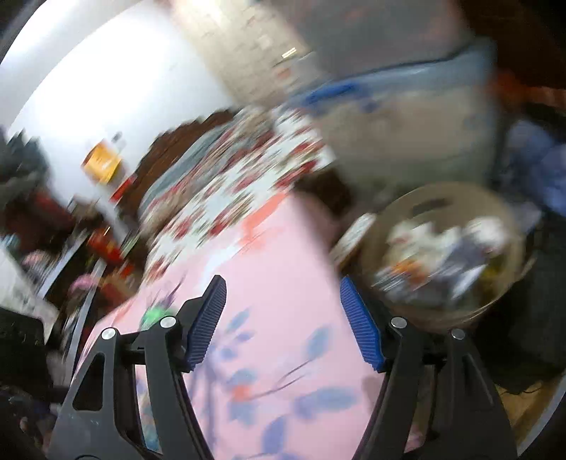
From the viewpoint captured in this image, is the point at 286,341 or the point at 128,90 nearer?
the point at 286,341

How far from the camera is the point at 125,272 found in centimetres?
178.9

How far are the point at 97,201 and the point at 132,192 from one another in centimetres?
49.6

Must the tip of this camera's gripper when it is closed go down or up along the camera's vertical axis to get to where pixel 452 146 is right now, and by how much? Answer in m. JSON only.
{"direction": "up", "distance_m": 0.155}

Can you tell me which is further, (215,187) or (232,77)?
(232,77)

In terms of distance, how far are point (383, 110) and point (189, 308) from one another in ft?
1.164

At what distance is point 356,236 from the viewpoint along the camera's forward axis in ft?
1.817

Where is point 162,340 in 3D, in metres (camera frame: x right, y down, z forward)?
(-0.041, 0.039, 0.059)

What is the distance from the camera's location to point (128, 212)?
2034mm

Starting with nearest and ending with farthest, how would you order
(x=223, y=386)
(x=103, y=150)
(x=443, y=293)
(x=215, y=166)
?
(x=443, y=293) < (x=223, y=386) < (x=215, y=166) < (x=103, y=150)

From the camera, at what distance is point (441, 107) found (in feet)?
0.653

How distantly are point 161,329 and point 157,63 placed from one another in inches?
112.98

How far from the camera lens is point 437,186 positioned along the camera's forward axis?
270mm

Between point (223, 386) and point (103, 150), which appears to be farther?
point (103, 150)

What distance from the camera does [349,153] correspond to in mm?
457

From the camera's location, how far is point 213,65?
1.864 m

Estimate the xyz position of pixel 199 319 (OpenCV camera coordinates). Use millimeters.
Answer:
(-33, 37, 77)

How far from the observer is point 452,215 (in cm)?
27.2

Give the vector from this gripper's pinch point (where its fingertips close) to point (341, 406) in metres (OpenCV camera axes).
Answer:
(0.051, 0.121, 0.009)

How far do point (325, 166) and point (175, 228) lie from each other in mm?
950

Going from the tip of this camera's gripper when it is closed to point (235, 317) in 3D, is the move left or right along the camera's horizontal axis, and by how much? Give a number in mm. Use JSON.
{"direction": "left", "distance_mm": 70}

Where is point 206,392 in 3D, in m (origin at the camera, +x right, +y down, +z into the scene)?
(-0.101, 0.217, 0.213)

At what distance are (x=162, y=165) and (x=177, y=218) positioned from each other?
45.23 inches

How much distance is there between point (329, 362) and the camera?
0.180 m

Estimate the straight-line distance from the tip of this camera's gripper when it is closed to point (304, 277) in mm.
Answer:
161

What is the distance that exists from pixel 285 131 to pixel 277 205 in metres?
1.023

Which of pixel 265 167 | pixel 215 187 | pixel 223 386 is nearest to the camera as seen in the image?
pixel 223 386
